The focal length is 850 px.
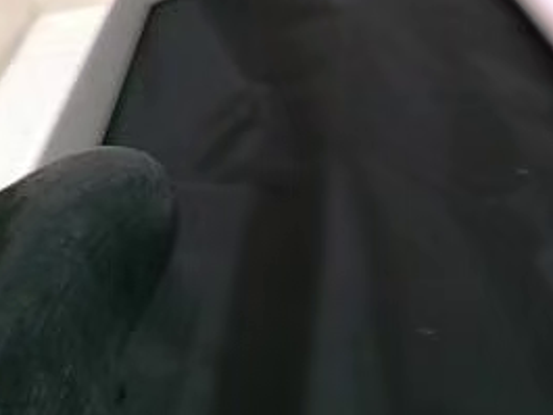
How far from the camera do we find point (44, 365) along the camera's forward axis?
0.231 feet

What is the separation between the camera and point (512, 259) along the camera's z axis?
0.845 feet

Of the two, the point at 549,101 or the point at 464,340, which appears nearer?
the point at 464,340

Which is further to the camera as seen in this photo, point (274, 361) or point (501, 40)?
point (501, 40)

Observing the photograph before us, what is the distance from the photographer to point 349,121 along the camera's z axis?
334mm

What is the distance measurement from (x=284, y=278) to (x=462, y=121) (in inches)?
4.66

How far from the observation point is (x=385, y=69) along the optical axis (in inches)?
14.68

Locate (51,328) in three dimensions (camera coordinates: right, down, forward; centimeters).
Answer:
(-1.8, 1.0, 7.2)

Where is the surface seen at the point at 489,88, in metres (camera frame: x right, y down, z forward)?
(0.092, -0.051, 0.358)

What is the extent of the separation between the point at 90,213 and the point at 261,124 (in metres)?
0.26

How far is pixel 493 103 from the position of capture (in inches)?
13.64

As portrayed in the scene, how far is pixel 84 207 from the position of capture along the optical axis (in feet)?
0.27

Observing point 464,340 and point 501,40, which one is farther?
point 501,40

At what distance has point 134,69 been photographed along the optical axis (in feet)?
1.24

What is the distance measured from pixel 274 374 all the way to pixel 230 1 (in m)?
0.27

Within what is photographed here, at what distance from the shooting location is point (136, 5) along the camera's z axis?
39.8 cm

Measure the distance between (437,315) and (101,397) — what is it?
171mm

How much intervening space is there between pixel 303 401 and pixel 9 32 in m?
0.24

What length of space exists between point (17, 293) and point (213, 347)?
0.17 m

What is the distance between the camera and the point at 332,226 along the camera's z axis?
0.907ft

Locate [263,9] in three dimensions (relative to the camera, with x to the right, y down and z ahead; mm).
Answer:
(-7, -103, 433)
